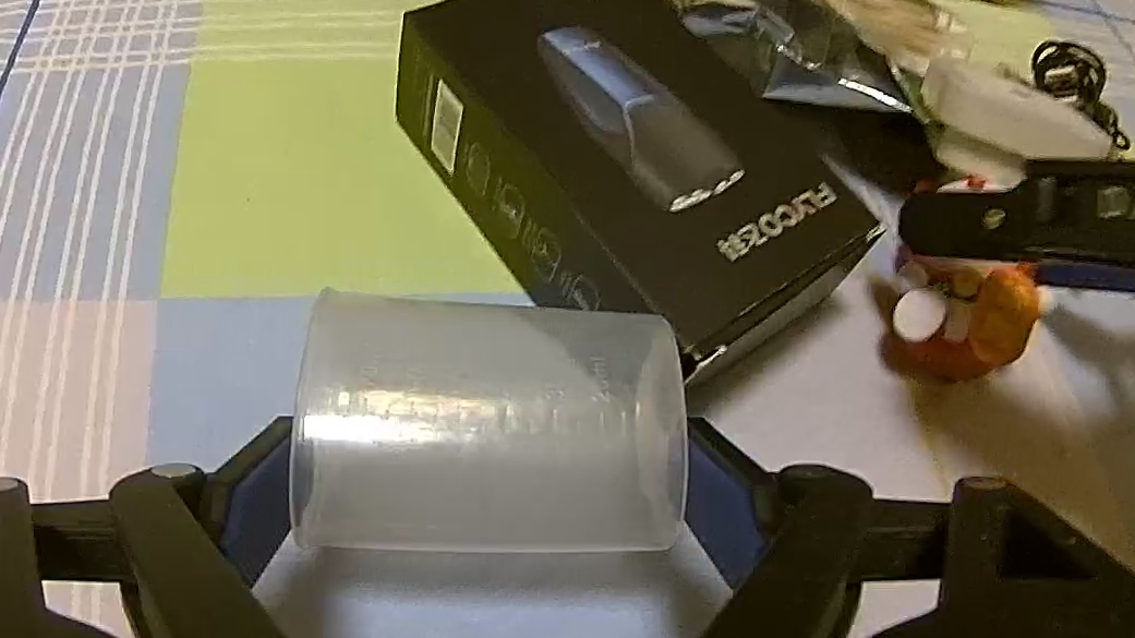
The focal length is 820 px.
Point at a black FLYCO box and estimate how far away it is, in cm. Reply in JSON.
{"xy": [626, 176], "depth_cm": 19.7}
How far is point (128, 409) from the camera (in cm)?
18.8
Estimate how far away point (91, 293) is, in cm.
20.6
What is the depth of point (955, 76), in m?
0.23
